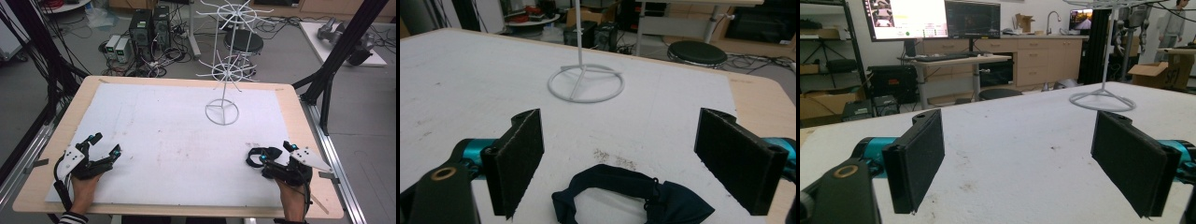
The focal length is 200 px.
- Which is the more distant of the spot at column 916, row 88 and the stand at column 1101, row 98? Format: JSON
- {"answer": "spot at column 916, row 88"}
- Depth to the spot at column 1047, row 103, please. I need it in m. Format: JSON
- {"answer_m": 0.5}
- Give an estimate of the distance between the stand at column 1101, row 98 and the spot at column 1114, row 151. I need it in m. Format: JSON
- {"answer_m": 0.5}
- Compare the spot at column 835, row 92 with the spot at column 872, row 45: which one is closer to the camera? Format: JSON
- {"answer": "spot at column 835, row 92"}
- What's the range from the camera to the spot at column 1130, row 89 (m)? Format: JSON
- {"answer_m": 0.6}
- The spot at column 906, row 89 is how far from the camera (m)? Format: JSON
- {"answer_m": 2.6}
- In the actual world, the spot at column 916, row 88 is how far from the spot at column 872, row 45 (m)? Format: JSON
- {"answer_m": 0.8}
